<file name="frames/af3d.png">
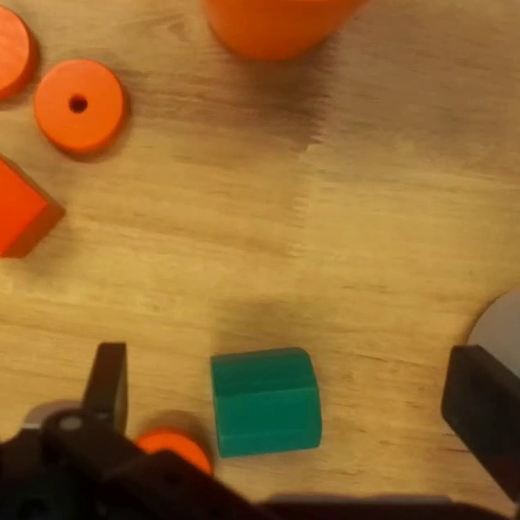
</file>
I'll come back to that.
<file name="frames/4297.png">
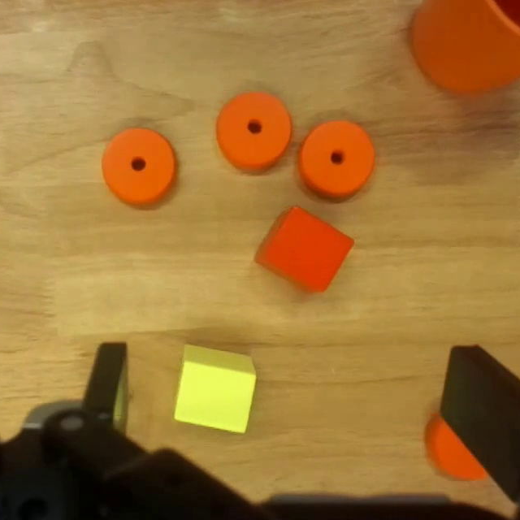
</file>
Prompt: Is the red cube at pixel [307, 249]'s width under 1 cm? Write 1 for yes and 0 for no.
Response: 0

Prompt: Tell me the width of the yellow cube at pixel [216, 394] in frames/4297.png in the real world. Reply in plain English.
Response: 3.5 cm or so.

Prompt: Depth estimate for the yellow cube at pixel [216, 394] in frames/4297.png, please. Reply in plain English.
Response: The camera is 27.3 cm from the yellow cube at pixel [216, 394] in frames/4297.png.

